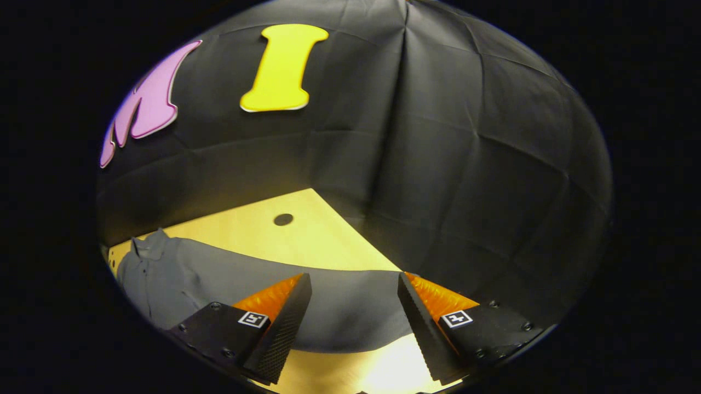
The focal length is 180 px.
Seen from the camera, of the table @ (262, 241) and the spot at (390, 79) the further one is the spot at (390, 79).
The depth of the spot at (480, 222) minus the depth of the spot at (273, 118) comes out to 9.0 centimetres.
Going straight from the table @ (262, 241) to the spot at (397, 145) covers 50.3 centimetres.
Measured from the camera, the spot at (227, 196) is 41.4 centimetres away.
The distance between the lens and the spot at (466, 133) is 42.0 centimetres.
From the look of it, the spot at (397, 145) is 54.3 centimetres from the camera.
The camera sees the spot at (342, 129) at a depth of 51.2 centimetres.
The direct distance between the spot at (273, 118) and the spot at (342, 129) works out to 22.4 centimetres.
